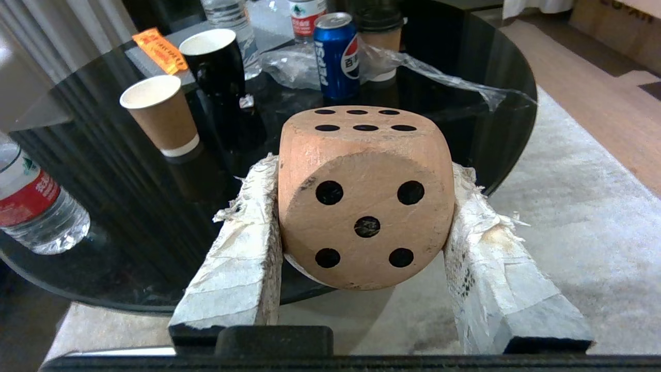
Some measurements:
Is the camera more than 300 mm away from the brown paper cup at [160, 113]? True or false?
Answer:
True.
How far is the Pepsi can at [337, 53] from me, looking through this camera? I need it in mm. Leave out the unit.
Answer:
498
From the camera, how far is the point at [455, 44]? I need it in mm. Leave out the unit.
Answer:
642
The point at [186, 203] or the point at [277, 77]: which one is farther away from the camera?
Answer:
point at [277, 77]
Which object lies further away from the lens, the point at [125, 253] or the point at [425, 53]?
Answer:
point at [425, 53]
